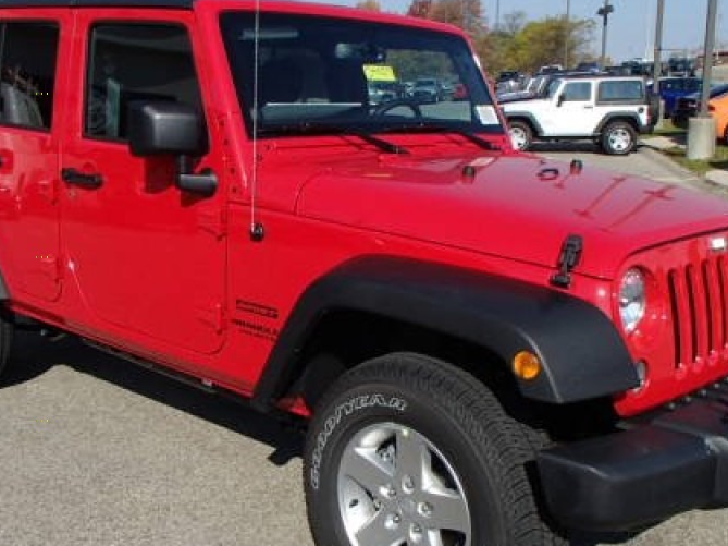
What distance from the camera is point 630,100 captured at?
2180 cm

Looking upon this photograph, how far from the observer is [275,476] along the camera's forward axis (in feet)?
13.4

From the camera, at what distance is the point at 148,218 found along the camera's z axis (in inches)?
145

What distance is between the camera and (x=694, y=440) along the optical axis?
2.58m

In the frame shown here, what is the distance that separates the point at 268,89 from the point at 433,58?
3.73ft

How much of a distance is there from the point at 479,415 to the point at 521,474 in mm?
196

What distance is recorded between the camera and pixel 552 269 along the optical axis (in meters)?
2.71

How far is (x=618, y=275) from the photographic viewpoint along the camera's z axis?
8.70 feet

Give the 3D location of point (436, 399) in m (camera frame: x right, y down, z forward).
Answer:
(0.21, 0.36, 2.71)

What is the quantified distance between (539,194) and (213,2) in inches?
55.5

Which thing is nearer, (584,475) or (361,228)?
(584,475)

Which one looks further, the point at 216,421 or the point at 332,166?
the point at 216,421

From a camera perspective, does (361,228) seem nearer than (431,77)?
Yes

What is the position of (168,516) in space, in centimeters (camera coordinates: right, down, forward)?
(-76, 94, 371)

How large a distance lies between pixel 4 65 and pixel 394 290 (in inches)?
103

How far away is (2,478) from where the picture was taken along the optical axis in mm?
4017

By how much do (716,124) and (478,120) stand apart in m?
18.3

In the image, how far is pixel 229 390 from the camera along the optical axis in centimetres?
360

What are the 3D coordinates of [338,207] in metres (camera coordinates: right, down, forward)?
(-0.08, -0.21, 3.13)

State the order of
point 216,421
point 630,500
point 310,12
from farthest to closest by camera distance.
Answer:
point 216,421, point 310,12, point 630,500

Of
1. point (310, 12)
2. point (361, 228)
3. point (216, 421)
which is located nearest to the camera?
point (361, 228)

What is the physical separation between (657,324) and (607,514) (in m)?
0.62

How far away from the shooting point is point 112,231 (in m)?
3.84
